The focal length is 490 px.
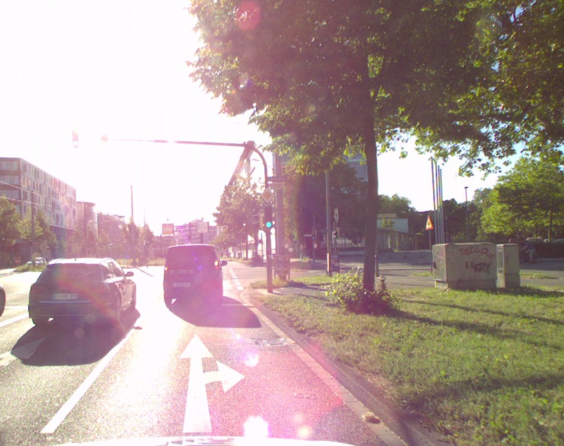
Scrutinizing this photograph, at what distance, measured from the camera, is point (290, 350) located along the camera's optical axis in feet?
25.1

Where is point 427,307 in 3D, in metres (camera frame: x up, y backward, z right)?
(-1.90, -11.82, 3.14)

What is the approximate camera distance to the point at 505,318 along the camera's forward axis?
981cm

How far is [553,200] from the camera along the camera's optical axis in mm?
64753

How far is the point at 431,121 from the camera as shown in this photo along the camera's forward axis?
949 cm

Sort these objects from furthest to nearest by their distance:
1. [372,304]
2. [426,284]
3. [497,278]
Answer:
[426,284]
[497,278]
[372,304]

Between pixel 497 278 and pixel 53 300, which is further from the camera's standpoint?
pixel 497 278

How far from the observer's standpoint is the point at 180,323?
10.1m

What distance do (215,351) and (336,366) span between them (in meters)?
2.09

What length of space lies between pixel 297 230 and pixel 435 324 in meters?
60.7

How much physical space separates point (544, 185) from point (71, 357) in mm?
62221

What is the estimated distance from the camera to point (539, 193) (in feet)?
202

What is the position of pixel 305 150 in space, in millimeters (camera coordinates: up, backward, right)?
(1852, -13338, 488)

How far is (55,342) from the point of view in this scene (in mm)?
7879

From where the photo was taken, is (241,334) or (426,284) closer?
(241,334)

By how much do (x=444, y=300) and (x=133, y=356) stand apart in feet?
27.5

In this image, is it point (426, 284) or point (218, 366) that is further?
point (426, 284)

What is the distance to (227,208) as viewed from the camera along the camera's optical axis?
2342 inches

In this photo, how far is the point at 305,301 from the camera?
43.7 feet

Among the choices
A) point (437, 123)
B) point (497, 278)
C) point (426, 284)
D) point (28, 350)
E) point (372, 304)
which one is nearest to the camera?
point (28, 350)

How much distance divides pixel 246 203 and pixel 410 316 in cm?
4643

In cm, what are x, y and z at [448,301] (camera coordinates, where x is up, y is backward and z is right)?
(-190, -1283, 387)

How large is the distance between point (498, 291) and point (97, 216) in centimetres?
5581
